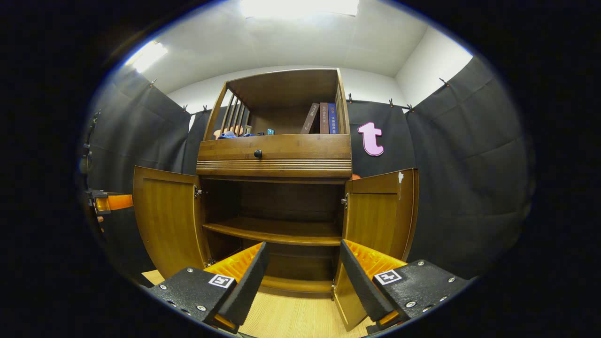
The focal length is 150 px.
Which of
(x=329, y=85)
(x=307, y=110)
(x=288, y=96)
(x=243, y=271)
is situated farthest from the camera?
(x=307, y=110)

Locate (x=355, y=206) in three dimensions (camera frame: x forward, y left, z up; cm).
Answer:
(34.9, -13.6, -9.7)

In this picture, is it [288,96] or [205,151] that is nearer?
[205,151]

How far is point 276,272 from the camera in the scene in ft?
1.908

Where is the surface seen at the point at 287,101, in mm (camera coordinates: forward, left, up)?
(837, 90, 508)

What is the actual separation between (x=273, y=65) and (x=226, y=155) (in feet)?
7.974

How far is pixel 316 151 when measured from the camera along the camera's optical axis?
1.465 feet

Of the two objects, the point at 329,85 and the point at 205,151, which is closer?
the point at 205,151

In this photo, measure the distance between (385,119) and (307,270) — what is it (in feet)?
4.355

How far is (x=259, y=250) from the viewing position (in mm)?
120

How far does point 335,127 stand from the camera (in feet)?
2.319

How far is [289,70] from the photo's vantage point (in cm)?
55.9

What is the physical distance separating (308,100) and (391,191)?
0.833 m

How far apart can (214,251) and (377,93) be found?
2.659 metres

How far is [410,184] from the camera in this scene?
0.497 feet

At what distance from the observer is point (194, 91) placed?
138.1 centimetres

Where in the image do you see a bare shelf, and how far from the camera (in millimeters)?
[277, 232], 523 millimeters

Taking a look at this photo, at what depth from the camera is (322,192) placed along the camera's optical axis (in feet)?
2.698
